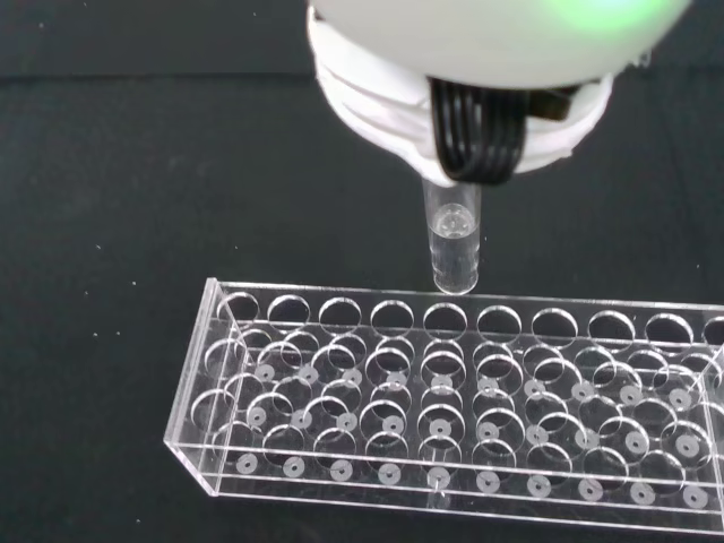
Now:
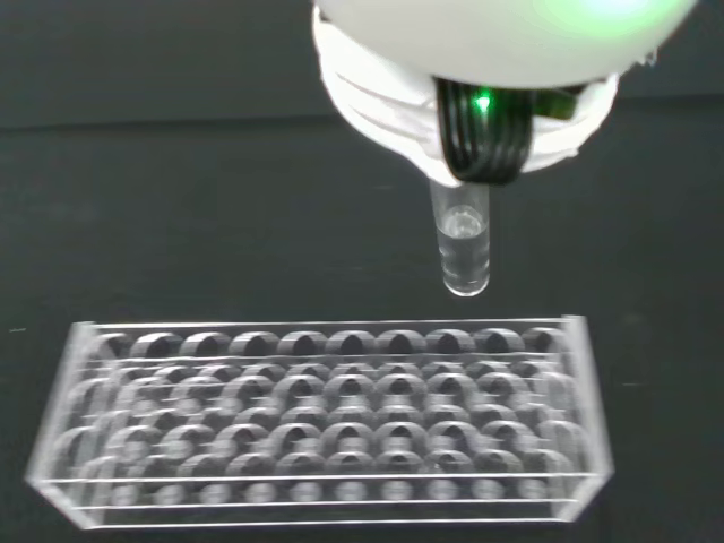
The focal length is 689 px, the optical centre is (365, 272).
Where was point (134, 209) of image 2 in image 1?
[253, 167]
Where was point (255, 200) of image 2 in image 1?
[377, 161]
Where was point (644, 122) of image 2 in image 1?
out of view
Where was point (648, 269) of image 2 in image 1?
out of view
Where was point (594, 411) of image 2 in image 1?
out of view
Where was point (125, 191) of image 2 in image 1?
[243, 148]
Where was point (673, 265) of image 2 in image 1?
out of view
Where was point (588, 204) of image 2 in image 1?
out of view
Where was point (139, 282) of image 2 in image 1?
[260, 242]
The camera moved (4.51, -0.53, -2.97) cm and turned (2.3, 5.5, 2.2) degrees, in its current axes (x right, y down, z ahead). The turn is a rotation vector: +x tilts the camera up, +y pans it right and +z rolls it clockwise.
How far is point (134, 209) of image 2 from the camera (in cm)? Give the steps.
Match in image 1: (253, 167)
Lens distortion: small
Corrected for the turn = (253, 167) rotated by (-2.3, -5.5, -2.2) degrees = (181, 199)
Parallax in x = 181 − 134 = 47 px
Pixels from centre = 181 − 365 = -184 px
Depth = (focal length × move right − pixels from centre × move ahead) ÷ parallax = (689 × 4.51 − (-184) × (-2.97)) ÷ 47 = (3107.39 − 546.48) ÷ 47 = 2560.91 ÷ 47 = 54.5 cm
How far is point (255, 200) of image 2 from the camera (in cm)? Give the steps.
Match in image 1: (377, 161)
Lens distortion: small
Corrected for the turn = (377, 161) rotated by (-2.3, -5.5, -2.2) degrees = (307, 190)
Parallax in x = 307 − 255 = 52 px
Pixels from centre = 307 − 365 = -58 px
Depth = (focal length × move right − pixels from centre × move ahead) ÷ parallax = (689 × 4.51 − (-58) × (-2.97)) ÷ 52 = (3107.39 − 172.26) ÷ 52 = 2935.13 ÷ 52 = 56.4 cm
